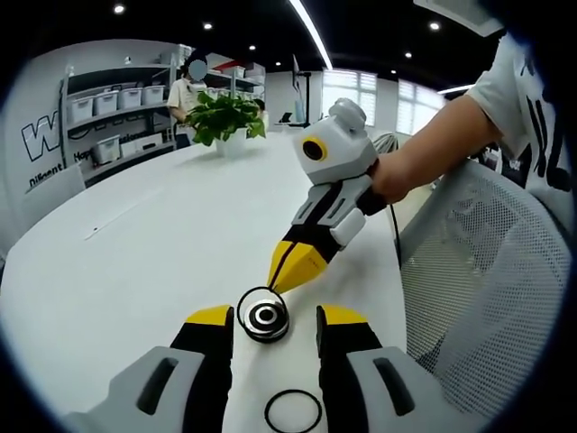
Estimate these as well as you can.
closer to camera (the surface at (380, 93) vs the surface at (237, 118)) = The surface at (237, 118).
the surface at (291, 299) distance from viewpoint = 7.7 in.
camera range to the surface at (167, 148) = 87.9 in.
